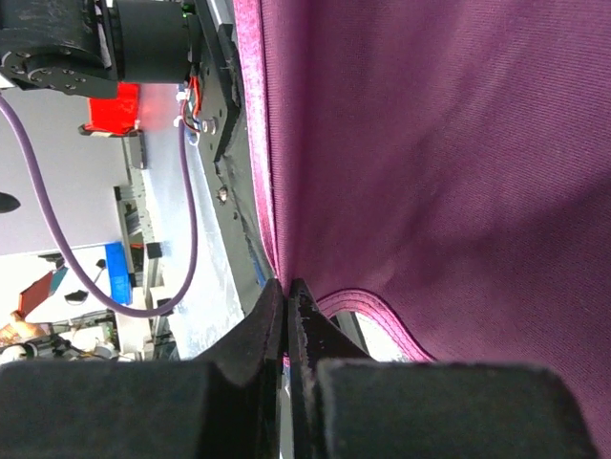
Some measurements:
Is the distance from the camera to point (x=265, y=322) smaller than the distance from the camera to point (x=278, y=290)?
yes

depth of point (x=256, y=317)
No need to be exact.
about 10 centimetres

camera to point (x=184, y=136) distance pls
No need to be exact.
about 43 centimetres

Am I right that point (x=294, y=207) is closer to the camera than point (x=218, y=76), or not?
yes

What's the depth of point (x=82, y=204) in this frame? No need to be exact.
about 210 centimetres

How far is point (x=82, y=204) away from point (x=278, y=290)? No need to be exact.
about 229 centimetres

